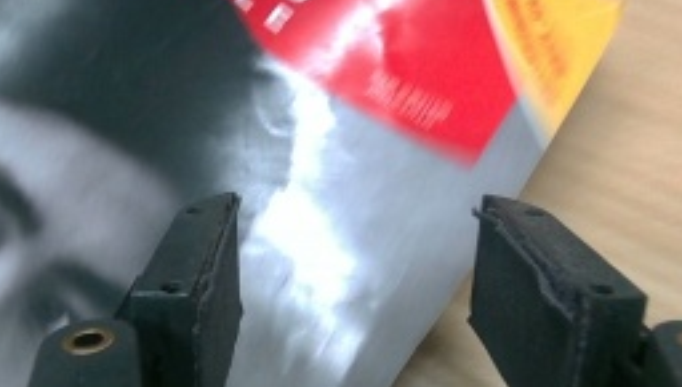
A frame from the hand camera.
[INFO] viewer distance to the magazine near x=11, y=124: 13.5cm
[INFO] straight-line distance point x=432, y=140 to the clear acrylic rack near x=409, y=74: not in view
